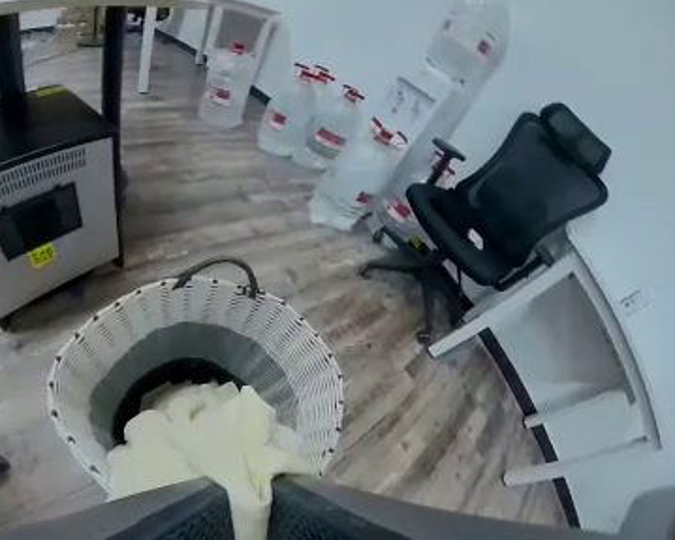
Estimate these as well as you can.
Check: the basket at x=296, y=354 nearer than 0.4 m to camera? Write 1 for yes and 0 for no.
0
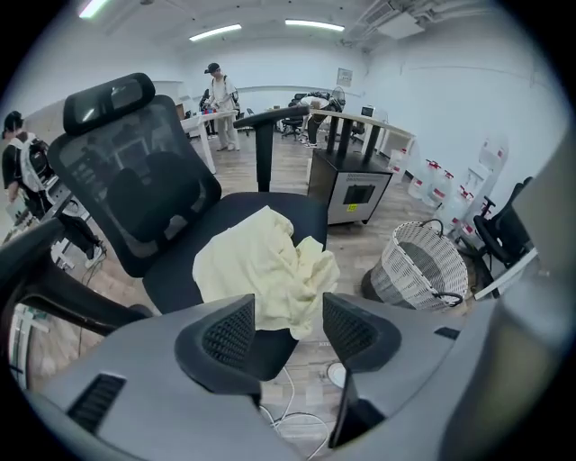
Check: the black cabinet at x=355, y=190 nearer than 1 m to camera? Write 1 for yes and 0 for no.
1
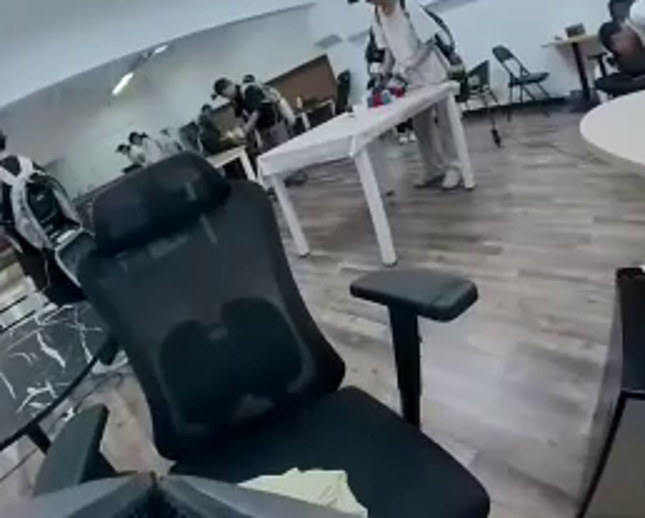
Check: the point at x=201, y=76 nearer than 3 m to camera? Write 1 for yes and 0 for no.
0
